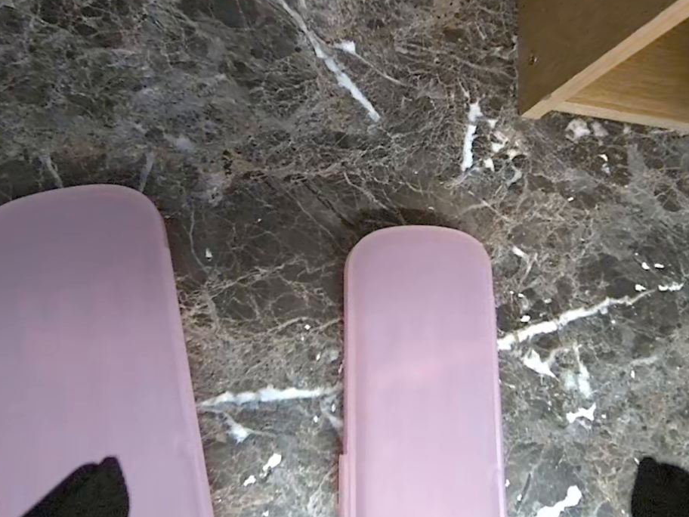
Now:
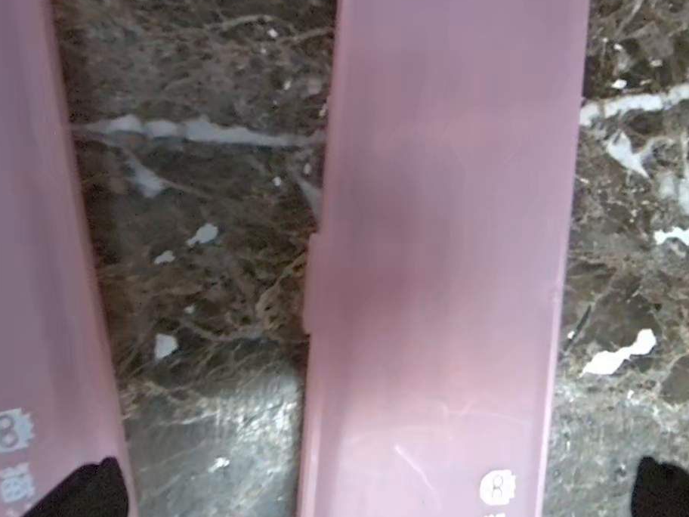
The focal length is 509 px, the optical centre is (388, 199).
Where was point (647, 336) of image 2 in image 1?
[574, 491]
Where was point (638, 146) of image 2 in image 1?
[544, 357]
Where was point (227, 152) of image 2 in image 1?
[284, 405]
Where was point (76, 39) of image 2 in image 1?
[197, 351]
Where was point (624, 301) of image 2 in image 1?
[553, 467]
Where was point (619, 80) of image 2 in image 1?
[525, 316]
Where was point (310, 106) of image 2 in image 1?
[332, 368]
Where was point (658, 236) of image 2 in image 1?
[569, 417]
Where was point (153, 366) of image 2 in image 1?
out of view
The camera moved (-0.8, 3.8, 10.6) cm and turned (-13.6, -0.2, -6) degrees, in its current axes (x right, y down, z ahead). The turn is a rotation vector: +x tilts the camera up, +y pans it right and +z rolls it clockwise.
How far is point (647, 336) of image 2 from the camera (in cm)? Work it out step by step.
Same point in image 1: (574, 491)
Lens distortion: small, but non-square pixels can throw off triangulation
Depth ≈ 18.1 cm
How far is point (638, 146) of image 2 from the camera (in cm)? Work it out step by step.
Same point in image 1: (544, 357)
Lens distortion: small, but non-square pixels can throw off triangulation
Depth ≈ 17.6 cm
